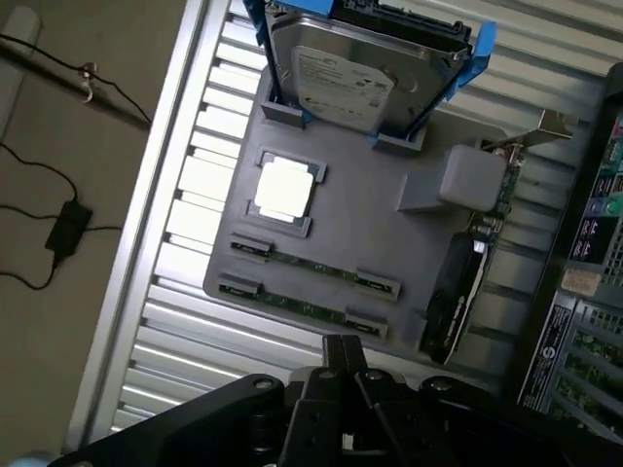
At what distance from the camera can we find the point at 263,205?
0.315 meters

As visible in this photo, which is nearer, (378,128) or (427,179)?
(427,179)

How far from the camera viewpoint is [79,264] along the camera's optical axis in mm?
1223

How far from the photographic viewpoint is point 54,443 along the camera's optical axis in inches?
49.34

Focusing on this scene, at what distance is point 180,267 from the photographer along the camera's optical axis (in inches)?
13.48

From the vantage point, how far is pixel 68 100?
120.1 cm

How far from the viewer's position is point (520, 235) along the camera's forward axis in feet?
1.104

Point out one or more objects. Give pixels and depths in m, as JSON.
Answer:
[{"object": "bracket", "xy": [549, 129], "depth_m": 0.206}, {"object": "grey holder plate", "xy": [389, 204], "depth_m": 0.327}, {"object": "CPU", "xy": [284, 188], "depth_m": 0.314}]

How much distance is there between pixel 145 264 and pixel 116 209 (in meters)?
0.990

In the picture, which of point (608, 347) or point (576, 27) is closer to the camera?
point (608, 347)

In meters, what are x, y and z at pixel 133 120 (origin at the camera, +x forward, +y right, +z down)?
(0.657, -0.305, -0.204)

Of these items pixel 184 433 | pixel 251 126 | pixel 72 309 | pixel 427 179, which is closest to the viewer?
pixel 184 433

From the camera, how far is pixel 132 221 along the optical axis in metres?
0.340

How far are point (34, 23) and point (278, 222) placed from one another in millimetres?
1374

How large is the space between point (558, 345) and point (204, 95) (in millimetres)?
369

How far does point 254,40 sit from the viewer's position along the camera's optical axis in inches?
13.13

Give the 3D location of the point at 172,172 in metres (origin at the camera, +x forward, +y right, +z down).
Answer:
(0.339, -0.122, -0.058)

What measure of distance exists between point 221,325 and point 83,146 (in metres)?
1.132
